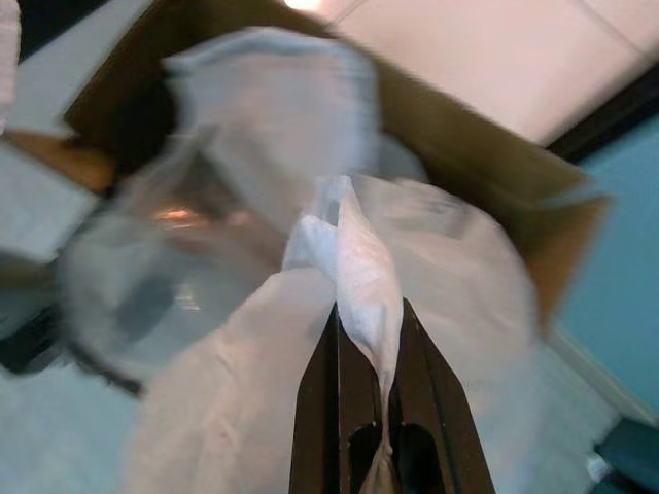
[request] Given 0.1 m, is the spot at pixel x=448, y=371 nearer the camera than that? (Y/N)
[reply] Y.
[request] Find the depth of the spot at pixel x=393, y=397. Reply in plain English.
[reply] I'd say 0.072 m.
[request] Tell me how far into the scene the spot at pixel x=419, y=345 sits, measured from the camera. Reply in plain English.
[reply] The camera is 0.078 m from the spot at pixel x=419, y=345.
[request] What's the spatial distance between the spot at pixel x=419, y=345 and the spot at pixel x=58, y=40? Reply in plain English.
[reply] About 1.023 m.
